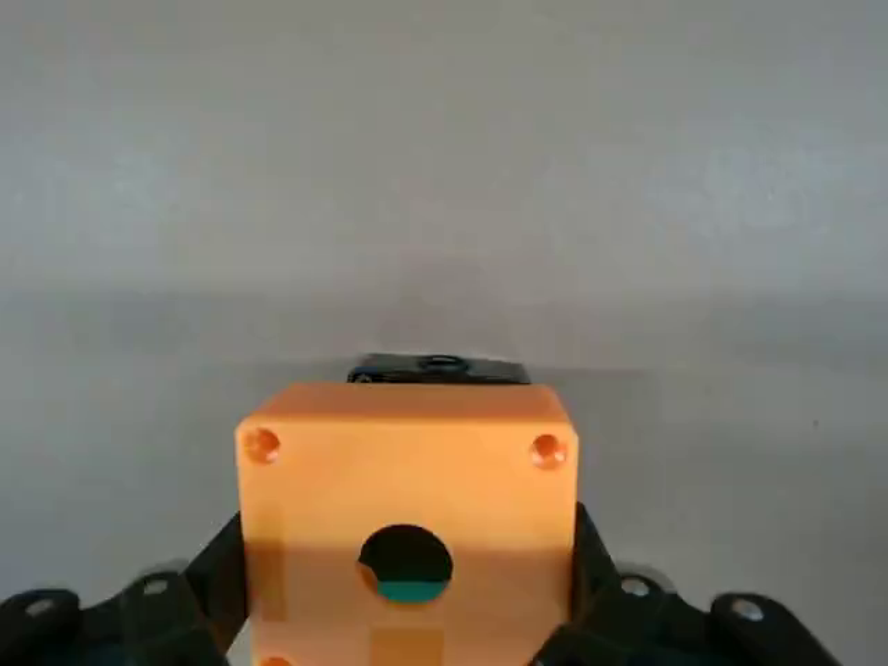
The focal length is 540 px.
Q1. Determine whether the orange button box located at (x=405, y=522) is within 2 cm of the end-effector fingertips. (Y/N)
A1. N

